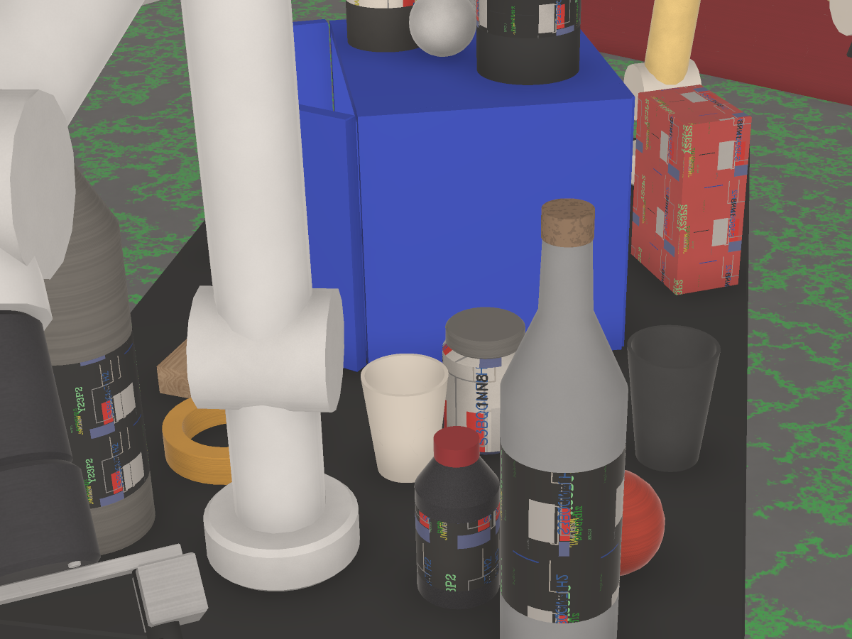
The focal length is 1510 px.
1. camera to the surface at [652, 262] distance pls
A rough figure will do.
145 centimetres.
2. Estimate the distance from the camera to the bottle at [562, 451]. A rough figure will do.
87 centimetres.
3. Is it the box at [689, 187] or the surface at [329, 344] that's farther from the camera?
The box at [689, 187].
